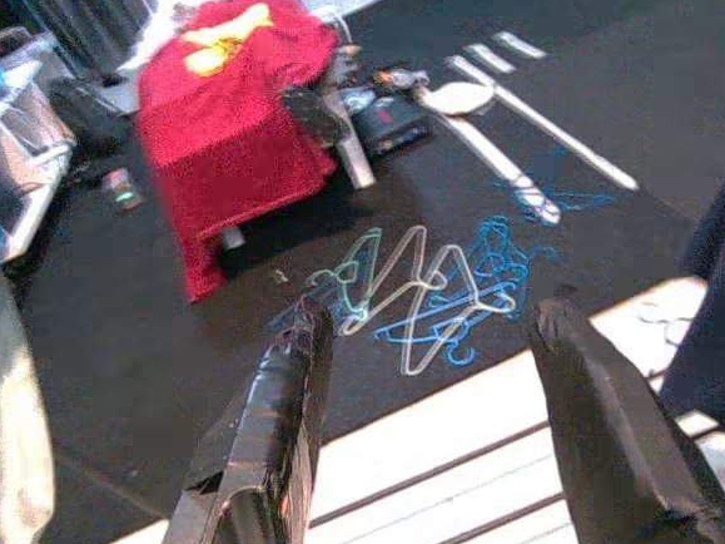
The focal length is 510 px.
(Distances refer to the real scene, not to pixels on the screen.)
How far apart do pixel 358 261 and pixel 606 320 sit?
586mm

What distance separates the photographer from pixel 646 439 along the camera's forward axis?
6.5 centimetres

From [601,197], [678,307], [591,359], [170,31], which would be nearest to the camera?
[591,359]

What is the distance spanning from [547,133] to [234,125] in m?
0.83

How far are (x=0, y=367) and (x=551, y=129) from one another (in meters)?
1.42

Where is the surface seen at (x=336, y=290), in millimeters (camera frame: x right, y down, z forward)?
(-60, 45, 1245)

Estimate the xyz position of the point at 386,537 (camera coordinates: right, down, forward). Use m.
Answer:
(0.039, 0.420, 0.813)

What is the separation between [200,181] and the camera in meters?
1.20

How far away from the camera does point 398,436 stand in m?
0.93

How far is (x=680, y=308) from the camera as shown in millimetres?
918

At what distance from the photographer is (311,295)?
1259 mm

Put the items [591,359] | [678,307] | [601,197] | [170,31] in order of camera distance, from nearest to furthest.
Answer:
[591,359] → [678,307] → [601,197] → [170,31]

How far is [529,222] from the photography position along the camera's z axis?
119.2 cm

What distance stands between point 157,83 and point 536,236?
100.7 centimetres

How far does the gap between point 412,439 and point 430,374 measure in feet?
0.43

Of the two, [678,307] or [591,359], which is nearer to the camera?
[591,359]

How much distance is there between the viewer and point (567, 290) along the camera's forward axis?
1.02 metres

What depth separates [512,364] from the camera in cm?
95.4

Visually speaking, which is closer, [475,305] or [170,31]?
[475,305]

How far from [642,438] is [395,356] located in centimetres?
99.4

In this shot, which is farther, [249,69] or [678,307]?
[249,69]

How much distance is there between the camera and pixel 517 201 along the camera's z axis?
125.6 cm

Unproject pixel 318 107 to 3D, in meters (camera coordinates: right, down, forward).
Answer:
(-0.090, -0.346, 1.096)
